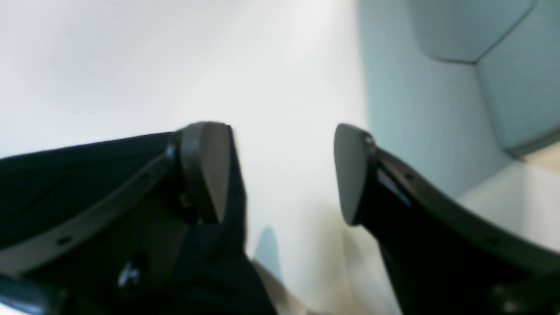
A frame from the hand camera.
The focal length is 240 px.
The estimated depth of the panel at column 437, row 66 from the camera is 251 millimetres.
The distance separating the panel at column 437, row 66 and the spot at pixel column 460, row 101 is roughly 45 millimetres.
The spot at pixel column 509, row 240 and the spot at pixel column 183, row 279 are 169 millimetres apart.
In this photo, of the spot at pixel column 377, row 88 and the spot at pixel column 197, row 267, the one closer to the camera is the spot at pixel column 197, row 267.
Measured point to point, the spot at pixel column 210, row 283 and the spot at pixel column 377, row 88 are 219 millimetres apart.
